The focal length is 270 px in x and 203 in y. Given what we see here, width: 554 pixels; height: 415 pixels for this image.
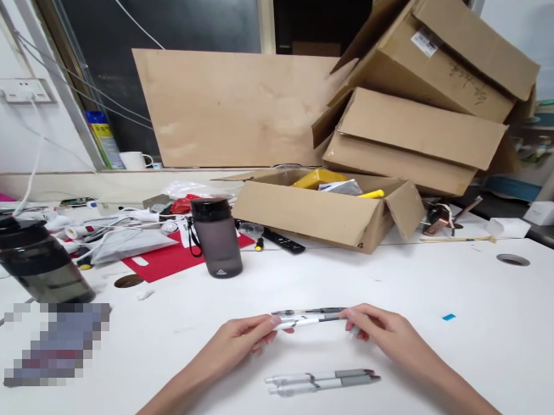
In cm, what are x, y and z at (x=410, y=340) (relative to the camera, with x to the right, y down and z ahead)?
(16.0, 21.0, 27.5)

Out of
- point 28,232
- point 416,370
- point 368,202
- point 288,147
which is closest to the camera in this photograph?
point 416,370

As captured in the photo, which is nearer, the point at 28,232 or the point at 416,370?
the point at 416,370

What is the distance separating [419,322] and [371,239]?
0.915ft

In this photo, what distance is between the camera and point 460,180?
2.491 feet

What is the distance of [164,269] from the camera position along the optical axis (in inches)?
24.71

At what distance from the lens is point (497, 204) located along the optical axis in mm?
975

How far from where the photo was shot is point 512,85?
73.1 cm

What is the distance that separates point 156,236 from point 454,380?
0.711 meters

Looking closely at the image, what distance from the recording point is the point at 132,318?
470 mm

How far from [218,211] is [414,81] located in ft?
2.233

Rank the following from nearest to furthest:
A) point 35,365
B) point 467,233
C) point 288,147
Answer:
point 35,365 < point 467,233 < point 288,147

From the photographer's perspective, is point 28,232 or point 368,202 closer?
point 28,232

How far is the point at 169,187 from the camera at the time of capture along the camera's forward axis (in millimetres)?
1079

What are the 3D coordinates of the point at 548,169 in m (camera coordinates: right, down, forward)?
(0.932, -0.174, 0.846)

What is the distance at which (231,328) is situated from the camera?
0.336m

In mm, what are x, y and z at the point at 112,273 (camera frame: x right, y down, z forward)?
(-374, 204, 635)

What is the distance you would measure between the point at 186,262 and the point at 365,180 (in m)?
0.620

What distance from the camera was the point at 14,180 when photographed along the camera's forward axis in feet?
4.082

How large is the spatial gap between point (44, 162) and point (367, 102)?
1.158 metres

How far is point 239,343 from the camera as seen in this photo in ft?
1.017

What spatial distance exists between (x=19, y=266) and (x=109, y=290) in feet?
0.522
